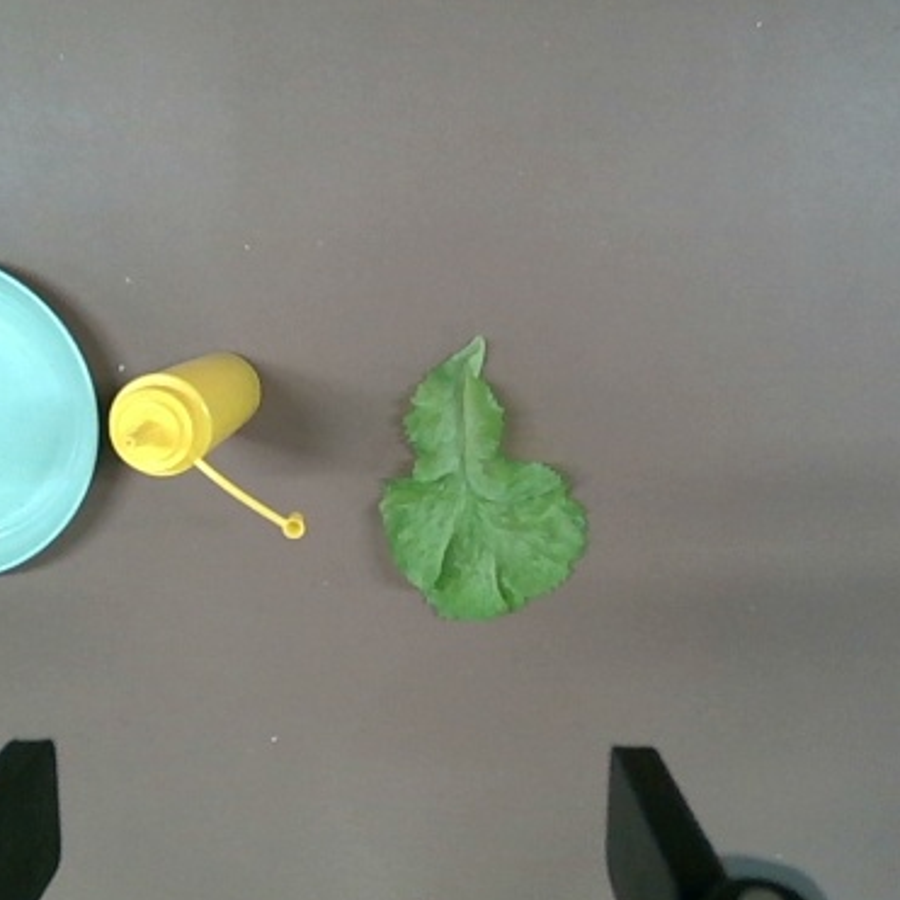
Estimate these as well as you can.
If this camera image were flipped horizontally twice, which side of the yellow squeeze bottle near (x=188, y=416) would the green lettuce leaf be on: right or left?
Answer: Right
Which way should I push the yellow squeeze bottle near (x=188, y=416) to get it closer to the green lettuce leaf: right or left, from the camera's view?
Answer: Right
